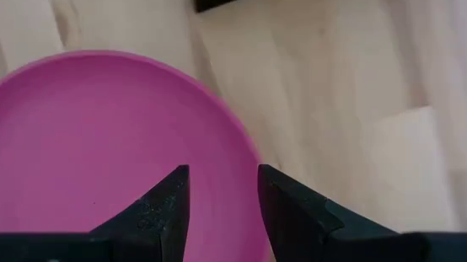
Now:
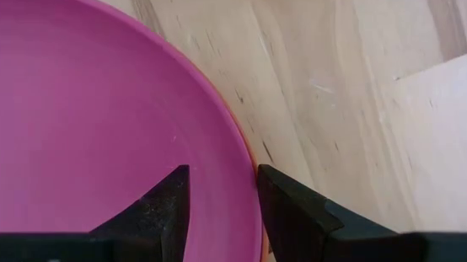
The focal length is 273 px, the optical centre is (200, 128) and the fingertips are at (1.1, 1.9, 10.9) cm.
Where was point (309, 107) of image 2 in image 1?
[312, 133]
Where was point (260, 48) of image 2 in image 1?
[279, 87]
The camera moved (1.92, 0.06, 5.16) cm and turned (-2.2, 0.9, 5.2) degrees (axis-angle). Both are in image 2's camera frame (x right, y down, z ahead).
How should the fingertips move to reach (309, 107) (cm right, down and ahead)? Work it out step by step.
Same point in image 1: (312, 133)
Lens distortion: small
Without the rotation = (312, 133) rotated by (2.2, -0.9, -5.2) degrees = (307, 113)
Disparity in y = 113 - 107 = 6 px, too small to triangulate
Estimated depth: about 13.5 cm
Right of the camera = (x - centre x) * depth / focal length = (309 - 200) * 13.5 / 273 = 5.4 cm
Down from the camera = (y - centre y) * depth / focal length = (107 - 128) * 13.5 / 273 = -1.0 cm
Offset = (right, down, depth) - fingertips = (5.4, -1.0, 13.5) - (1.1, 1.9, 10.9) = (4.3, -2.9, 2.6) cm
Would closing now pinch that exact spot? no
